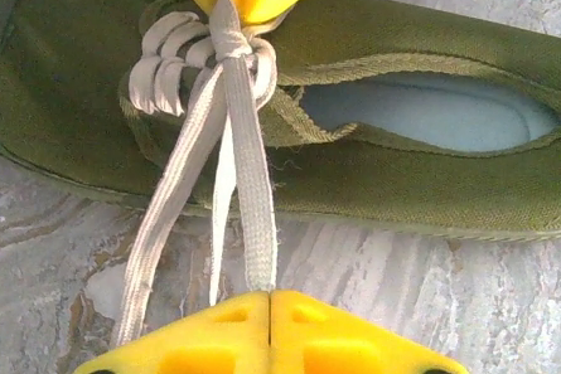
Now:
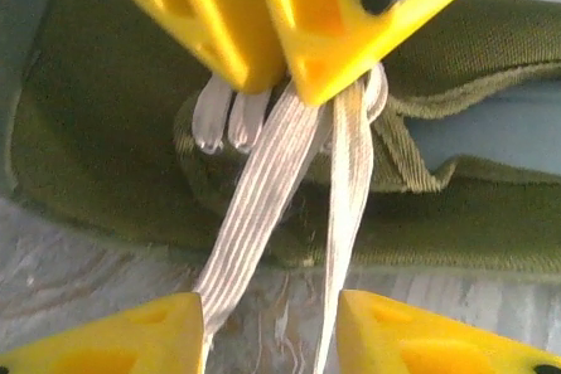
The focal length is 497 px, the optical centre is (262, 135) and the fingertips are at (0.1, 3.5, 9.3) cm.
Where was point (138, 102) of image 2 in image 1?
[93, 71]
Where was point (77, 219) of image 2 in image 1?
[44, 169]
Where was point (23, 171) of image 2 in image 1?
out of view
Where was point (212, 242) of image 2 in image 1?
[152, 193]
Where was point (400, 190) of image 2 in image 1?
[299, 143]
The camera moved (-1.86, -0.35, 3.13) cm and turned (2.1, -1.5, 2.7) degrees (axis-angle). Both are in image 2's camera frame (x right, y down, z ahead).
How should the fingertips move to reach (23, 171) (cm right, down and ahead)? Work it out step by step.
Match in image 1: out of view, so can't triangulate
Estimated depth ≈ 14.2 cm
Right of the camera = (x - centre x) * depth / focal length = (23 - 262) * 14.2 / 497 = -6.8 cm
Down from the camera = (y - centre y) * depth / focal length = (171 - 135) * 14.2 / 497 = 1.0 cm
Offset = (right, down, depth) - fingertips = (-6.8, 1.0, 14.2) - (0.1, 3.5, 9.3) = (-6.9, -2.5, 4.9) cm
Between the fingers? no
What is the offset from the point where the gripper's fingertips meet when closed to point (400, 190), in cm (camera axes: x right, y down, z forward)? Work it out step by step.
Match in image 1: (299, 143)
Lens distortion: small
Corrected for the turn = (299, 143) rotated by (-2.1, 1.5, -2.7) degrees = (313, 159)
Disparity in x = 313 - 400 = -87 px
Pixels from centre = 313 - 262 = 51 px
Depth = (focal length * move right - pixels from centre * move ahead) / disparity = (497 * (-1.86) - 51 * 3.13) / (-87) = (-924.42 - 159.63) / (-87) = -1084.05 / (-87) = 12.5 cm
Right of the camera = (x - centre x) * depth / focal length = (400 - 262) * 12.5 / 497 = 3.5 cm
Down from the camera = (y - centre y) * depth / focal length = (190 - 135) * 12.5 / 497 = 1.4 cm
Offset = (right, down, depth) - fingertips = (3.5, 1.4, 12.5) - (0.1, 3.5, 9.3) = (3.4, -2.1, 3.2) cm
Between the fingers? no
